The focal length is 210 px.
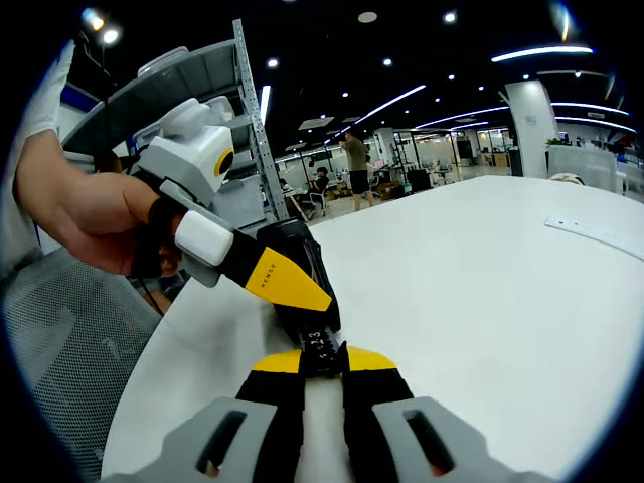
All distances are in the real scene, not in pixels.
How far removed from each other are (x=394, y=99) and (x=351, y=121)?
1.464 metres

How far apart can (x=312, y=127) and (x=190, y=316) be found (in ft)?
19.293

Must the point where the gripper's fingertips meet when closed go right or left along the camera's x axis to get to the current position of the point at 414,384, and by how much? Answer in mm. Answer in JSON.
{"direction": "right", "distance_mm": 45}

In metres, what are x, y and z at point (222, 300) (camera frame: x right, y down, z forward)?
(-0.140, 0.070, 0.262)

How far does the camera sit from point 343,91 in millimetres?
3561

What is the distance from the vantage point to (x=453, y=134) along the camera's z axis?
4724 millimetres

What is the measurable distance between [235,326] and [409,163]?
549.6 cm

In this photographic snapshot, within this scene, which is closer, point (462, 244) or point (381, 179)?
point (462, 244)

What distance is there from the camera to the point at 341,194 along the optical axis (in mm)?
5531

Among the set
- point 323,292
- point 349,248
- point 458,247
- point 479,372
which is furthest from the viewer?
point 349,248

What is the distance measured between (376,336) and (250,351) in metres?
0.103

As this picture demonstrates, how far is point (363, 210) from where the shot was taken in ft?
1.845

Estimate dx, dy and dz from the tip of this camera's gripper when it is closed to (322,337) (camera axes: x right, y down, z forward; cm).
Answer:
(-0.6, -0.5, 0.3)

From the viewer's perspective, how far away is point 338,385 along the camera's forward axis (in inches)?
4.26

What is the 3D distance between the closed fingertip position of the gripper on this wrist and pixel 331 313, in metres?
0.026

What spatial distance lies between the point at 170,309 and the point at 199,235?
0.865 ft

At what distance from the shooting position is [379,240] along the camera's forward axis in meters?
0.319

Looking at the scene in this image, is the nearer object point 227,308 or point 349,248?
point 227,308

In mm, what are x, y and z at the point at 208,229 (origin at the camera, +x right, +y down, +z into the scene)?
(-69, -11, 112)

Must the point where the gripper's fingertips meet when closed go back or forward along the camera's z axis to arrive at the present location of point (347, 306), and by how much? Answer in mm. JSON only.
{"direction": "forward", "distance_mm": 60}

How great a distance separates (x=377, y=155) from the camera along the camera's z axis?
17.131 ft

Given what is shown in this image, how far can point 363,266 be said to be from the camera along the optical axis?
25.2 cm

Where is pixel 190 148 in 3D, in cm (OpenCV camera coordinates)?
(-10.0, -7.5, 12.2)

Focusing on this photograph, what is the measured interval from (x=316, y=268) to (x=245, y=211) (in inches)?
42.25

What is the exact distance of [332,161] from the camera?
212.77 inches

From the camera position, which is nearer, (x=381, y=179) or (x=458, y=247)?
(x=458, y=247)

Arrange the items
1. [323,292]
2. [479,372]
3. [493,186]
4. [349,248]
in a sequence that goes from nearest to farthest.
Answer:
[479,372] → [323,292] → [349,248] → [493,186]
